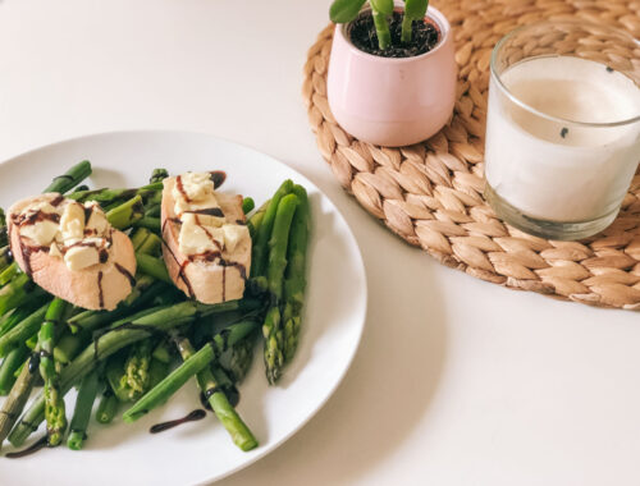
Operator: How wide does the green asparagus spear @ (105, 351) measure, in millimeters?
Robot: Something like 12 millimeters.
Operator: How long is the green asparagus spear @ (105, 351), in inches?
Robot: Best guess, 5.5 inches.
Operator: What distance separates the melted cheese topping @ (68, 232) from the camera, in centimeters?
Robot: About 70.2 centimeters from the camera.
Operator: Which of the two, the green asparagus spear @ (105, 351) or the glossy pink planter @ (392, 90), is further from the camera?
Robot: The glossy pink planter is farther.
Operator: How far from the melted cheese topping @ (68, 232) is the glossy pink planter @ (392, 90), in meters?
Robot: approx 0.251 meters
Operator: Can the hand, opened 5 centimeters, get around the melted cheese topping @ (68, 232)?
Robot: yes
